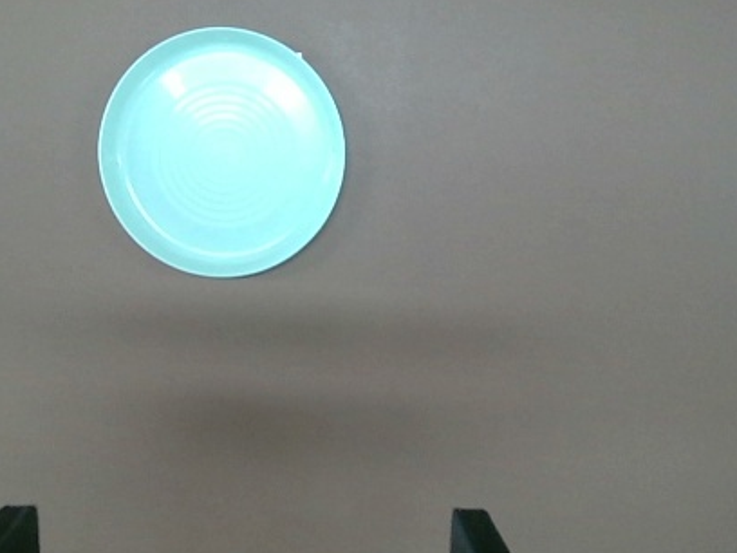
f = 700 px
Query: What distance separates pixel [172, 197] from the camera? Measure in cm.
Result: 52.6
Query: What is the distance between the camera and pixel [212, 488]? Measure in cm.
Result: 56.5
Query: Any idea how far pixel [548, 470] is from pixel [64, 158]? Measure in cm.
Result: 45.6
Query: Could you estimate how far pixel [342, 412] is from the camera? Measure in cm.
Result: 56.3
